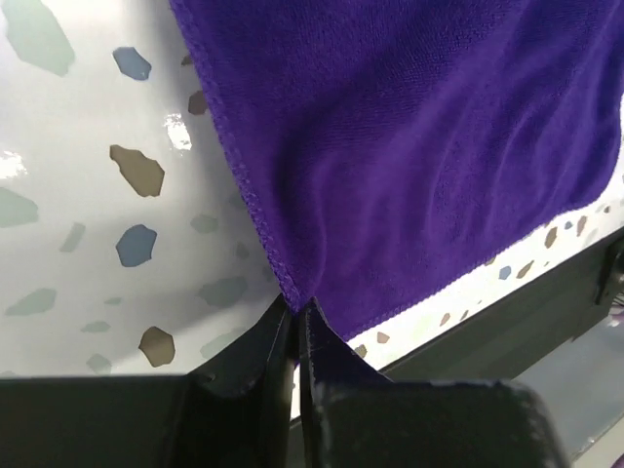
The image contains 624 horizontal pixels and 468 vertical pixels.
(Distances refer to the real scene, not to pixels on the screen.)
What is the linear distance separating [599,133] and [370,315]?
0.191 meters

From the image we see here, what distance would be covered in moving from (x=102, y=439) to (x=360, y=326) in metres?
0.171

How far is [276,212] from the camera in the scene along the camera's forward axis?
14.0 centimetres

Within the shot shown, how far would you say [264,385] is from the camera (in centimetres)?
6.7

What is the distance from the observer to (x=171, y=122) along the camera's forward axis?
0.116 metres

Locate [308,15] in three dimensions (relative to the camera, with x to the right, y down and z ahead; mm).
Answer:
(-3, -71, 120)

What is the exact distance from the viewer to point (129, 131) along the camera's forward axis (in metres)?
0.111

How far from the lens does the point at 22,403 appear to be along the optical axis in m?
0.032

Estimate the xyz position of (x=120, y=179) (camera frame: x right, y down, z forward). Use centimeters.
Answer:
(-6.1, -1.8, 11.6)

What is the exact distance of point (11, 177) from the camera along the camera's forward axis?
0.102 meters

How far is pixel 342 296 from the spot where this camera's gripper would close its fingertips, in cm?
3.7

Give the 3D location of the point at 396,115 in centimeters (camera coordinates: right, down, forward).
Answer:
(3.0, -4.7, 14.7)

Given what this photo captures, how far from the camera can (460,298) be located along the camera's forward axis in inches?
9.85

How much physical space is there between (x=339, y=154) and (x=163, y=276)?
0.079 m

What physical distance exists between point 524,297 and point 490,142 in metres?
0.163

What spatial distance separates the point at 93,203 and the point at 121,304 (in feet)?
0.128

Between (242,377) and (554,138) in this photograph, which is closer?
(242,377)

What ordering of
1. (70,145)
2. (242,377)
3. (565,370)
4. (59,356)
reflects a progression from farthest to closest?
(565,370) → (59,356) → (70,145) → (242,377)

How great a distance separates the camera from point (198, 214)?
5.26 inches

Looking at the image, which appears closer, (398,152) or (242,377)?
(242,377)

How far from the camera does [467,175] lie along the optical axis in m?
0.192

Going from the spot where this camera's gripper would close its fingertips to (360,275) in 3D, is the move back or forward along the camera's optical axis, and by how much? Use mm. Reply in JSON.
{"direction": "forward", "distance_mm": 32}

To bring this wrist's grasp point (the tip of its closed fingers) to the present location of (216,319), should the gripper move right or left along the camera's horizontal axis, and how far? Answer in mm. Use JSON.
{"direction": "left", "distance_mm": 34}

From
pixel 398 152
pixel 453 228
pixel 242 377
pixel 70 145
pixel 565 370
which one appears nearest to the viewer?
pixel 242 377

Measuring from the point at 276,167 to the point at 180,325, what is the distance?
0.238 feet

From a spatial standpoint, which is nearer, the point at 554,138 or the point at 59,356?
the point at 59,356

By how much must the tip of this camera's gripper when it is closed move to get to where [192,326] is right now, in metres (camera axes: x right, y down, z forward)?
(-0.042, 0.011, 0.004)
